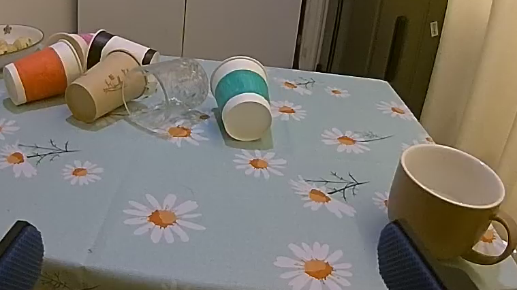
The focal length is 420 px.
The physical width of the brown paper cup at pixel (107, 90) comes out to 59 mm.
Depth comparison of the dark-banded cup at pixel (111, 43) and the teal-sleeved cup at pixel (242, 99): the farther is the dark-banded cup.
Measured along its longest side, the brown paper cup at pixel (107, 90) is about 103 mm.
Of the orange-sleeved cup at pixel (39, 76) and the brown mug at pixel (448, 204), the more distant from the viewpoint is the orange-sleeved cup.
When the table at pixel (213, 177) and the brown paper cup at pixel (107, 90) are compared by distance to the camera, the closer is the table.
